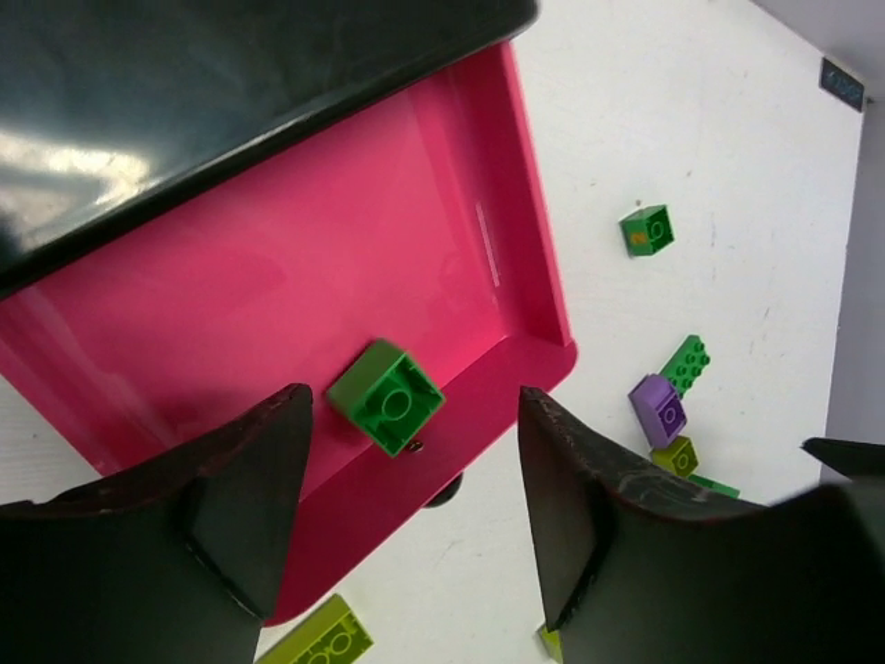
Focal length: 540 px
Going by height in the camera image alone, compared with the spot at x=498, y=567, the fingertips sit higher.
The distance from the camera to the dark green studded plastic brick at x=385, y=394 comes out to 20.5cm.
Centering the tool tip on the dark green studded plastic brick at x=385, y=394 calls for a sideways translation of 1.3cm left.
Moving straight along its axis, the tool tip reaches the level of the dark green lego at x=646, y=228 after 25.9cm.
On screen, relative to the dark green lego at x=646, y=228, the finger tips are lower.
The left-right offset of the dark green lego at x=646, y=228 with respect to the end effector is 17.4cm right.
